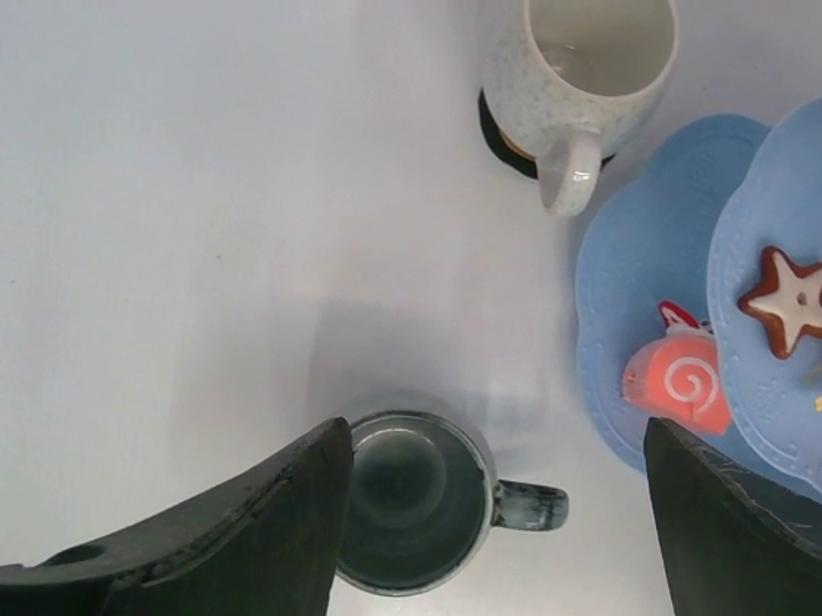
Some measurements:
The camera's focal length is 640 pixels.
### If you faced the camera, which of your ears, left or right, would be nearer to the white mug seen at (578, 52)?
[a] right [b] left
b

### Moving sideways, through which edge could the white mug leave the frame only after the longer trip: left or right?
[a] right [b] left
b

